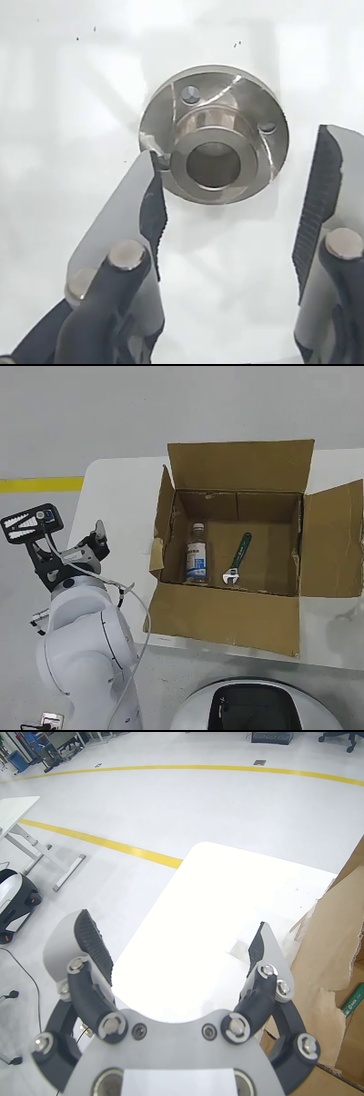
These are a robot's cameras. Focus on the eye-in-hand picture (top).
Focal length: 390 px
**Estimate the distance that separates the surface at [290, 132] and the round metal flange at [214, 135].
(A) 3.9 cm
(B) 2.3 cm**
A

**How far does the surface at [49, 180] sit from the surface at [252, 261]?
(A) 18.2 cm
(B) 10.0 cm
(C) 5.5 cm**
B

**The surface at [113, 140] — depth?
(A) 9.0 cm
(B) 16.2 cm**
B

**Of the round metal flange at [214, 135] and the surface at [252, 261], which sits deeper in the scene?
(A) the surface at [252, 261]
(B) the round metal flange at [214, 135]**
A

**What's the range from the camera to the surface at [290, 132]?
(A) 15.2 cm
(B) 9.1 cm**
A

